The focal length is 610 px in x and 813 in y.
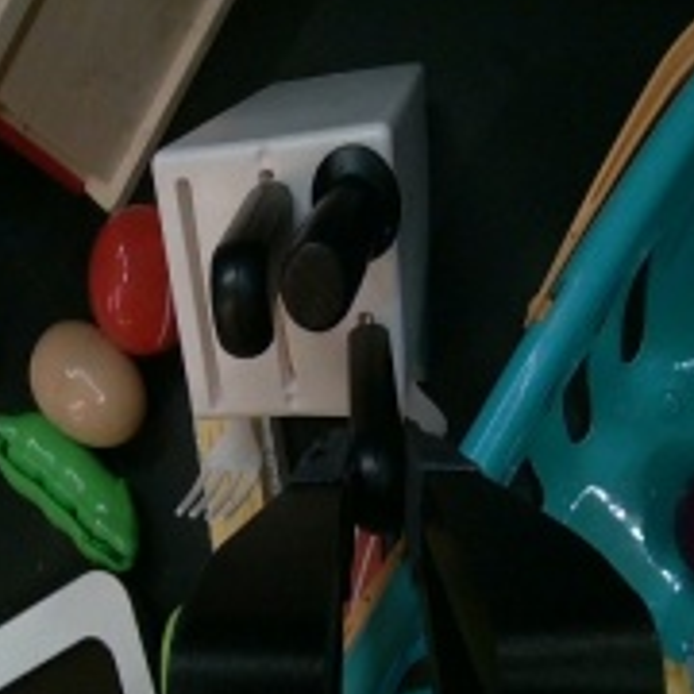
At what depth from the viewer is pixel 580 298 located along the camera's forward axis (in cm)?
15.9

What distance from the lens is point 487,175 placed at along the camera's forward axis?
0.882ft

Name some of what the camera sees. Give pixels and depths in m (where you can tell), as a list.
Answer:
- teal plastic basket (692, 356): 0.235 m
- white wooden knife block (287, 233)
- red tomato (140, 279): 0.259 m

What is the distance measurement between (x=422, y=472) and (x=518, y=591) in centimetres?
3.6

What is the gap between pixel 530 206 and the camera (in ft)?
0.865

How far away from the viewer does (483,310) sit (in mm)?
263

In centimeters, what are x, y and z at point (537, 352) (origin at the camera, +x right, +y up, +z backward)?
(4.9, -0.1, -15.9)

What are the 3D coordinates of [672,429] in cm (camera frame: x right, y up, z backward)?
(12.7, -2.4, -23.8)

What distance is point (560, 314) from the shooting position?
0.523 ft

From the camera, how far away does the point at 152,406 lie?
0.969 ft

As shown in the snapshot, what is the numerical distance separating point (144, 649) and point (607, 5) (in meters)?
0.290

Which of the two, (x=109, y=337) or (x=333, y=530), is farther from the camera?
(x=109, y=337)

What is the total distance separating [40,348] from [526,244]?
22.2 centimetres

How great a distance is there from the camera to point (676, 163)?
161 mm

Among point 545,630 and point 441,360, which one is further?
point 441,360

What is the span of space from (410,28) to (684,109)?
0.149 metres

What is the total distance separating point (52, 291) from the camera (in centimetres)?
31.8
